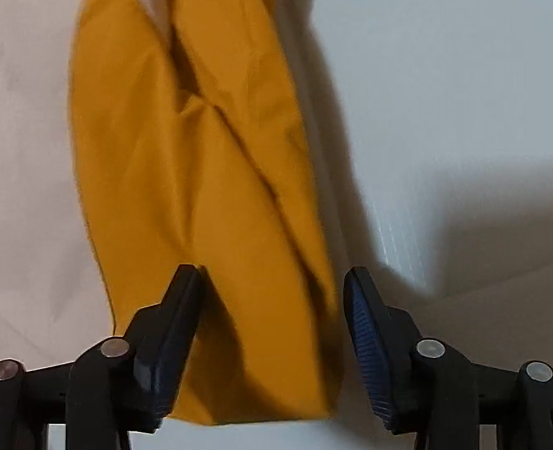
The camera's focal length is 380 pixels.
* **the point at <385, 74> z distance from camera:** 134 mm
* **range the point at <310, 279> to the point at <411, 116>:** 69 mm
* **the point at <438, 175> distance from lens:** 123 mm
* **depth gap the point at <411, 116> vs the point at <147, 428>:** 57 mm
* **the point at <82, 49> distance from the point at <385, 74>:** 121 mm
